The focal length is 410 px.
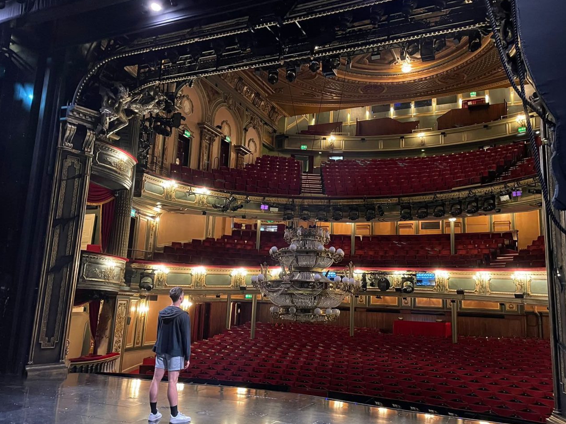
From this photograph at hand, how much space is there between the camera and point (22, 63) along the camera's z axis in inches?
243

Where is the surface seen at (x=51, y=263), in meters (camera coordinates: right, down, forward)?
(-3.17, 0.71, 5.72)

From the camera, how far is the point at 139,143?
11417 millimetres

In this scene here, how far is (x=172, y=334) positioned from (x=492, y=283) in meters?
10.8

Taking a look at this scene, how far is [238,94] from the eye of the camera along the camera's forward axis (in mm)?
17096

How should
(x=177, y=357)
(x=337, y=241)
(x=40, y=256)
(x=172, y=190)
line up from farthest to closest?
1. (x=337, y=241)
2. (x=172, y=190)
3. (x=40, y=256)
4. (x=177, y=357)

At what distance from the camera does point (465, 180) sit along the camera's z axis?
1385 centimetres

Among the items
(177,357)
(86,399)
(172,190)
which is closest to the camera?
(177,357)

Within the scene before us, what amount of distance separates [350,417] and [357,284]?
2.43 meters

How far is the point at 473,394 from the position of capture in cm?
564

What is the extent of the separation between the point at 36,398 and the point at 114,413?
1.11m

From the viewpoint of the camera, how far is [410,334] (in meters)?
13.5

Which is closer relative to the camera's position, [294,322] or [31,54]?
[31,54]

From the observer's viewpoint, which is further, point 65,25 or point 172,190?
point 172,190

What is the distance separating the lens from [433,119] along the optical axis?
2078 centimetres

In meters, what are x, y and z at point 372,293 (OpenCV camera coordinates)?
(3.05, 2.75, 13.72)

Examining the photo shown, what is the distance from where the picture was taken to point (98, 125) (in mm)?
6283

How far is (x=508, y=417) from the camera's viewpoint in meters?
4.01

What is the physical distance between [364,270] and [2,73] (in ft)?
36.6

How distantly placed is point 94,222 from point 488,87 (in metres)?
14.7

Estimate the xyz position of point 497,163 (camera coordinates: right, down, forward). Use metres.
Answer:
(7.88, -1.79, 14.72)

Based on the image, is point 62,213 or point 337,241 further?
point 337,241

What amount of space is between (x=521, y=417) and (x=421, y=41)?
16.0 ft
